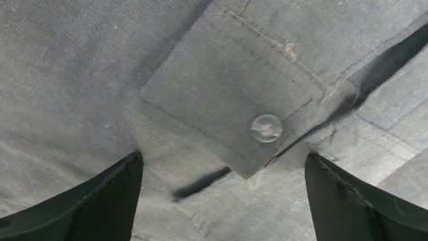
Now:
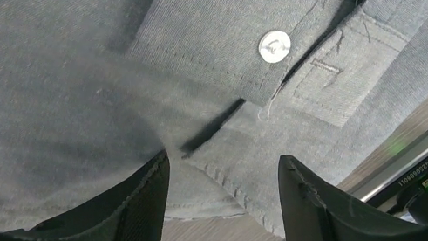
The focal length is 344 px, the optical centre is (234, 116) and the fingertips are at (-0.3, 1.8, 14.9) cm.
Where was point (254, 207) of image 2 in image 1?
out of view
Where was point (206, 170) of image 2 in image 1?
[192, 219]
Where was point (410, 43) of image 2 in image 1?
[420, 154]
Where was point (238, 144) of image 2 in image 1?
[227, 204]
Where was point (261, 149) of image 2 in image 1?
[250, 215]
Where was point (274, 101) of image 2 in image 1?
[265, 174]
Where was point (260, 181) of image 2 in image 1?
out of view
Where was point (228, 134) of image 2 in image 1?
[219, 192]
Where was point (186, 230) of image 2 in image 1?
out of view
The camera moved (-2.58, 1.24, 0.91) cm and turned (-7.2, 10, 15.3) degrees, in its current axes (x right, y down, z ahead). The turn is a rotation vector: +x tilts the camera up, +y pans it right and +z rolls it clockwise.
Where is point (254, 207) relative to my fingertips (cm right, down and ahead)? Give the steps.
Same point in image 1: out of view, so can't triangulate
Depth ≈ 18.3 cm
Right of the camera = (x - centre x) × depth / focal length = (254 - 234) × 18.3 / 344 = 1.1 cm
Down from the camera = (y - centre y) × depth / focal length = (207 - 116) × 18.3 / 344 = 4.8 cm
From the fingertips = (right, down, depth) - fingertips = (1.1, 4.8, 18.3) - (-0.3, 1.8, 14.9) = (1.4, 3.0, 3.4) cm
Between the fingers? no
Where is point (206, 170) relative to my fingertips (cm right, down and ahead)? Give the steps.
Same point in image 1: (192, 219)
Lens distortion: small
Without the rotation = (192, 219) rotated by (7.2, -10, -15.3) degrees = (156, 191)
Disparity in x = 156 - 206 = -50 px
Pixels from centre = 156 - 234 = -78 px
Depth = (focal length × move right - pixels from centre × move ahead) / disparity = (344 × (-2.58) - (-78) × 0.91) / (-50) = (-887.52 - (-70.98)) / (-50) = -816.54 / (-50) = 16.3 cm
Right of the camera = (x - centre x) × depth / focal length = (206 - 234) × 16.3 / 344 = -1.3 cm
Down from the camera = (y - centre y) × depth / focal length = (170 - 116) × 16.3 / 344 = 2.6 cm
From the fingertips = (right, down, depth) - fingertips = (-1.3, 2.6, 16.3) - (-0.3, 1.8, 14.9) = (-1.0, 0.8, 1.4) cm
Between the fingers? maybe
